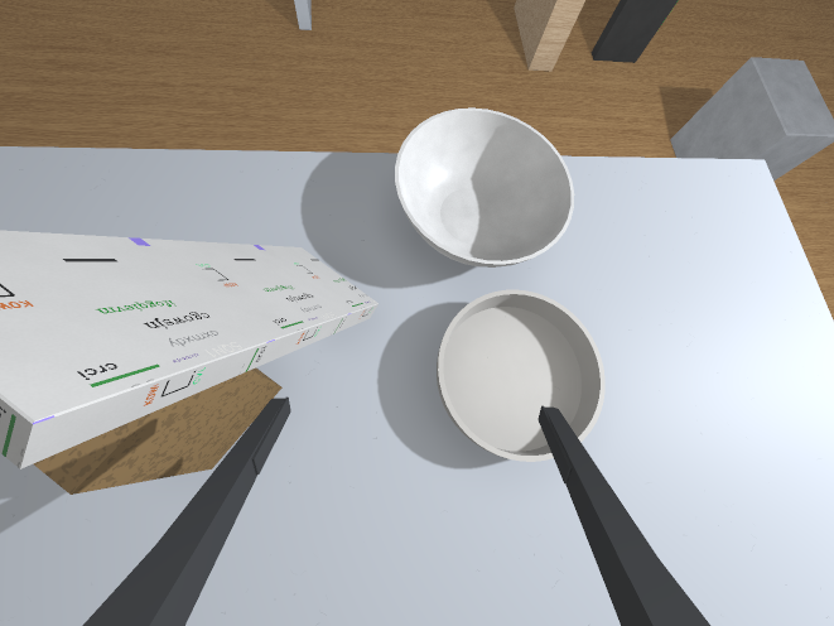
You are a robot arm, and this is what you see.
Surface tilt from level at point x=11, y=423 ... 35 degrees
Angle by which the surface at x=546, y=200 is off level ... 58 degrees
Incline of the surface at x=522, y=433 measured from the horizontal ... 0 degrees
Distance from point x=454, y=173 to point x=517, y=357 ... 18.9 cm
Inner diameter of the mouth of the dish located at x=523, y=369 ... 12.7 cm
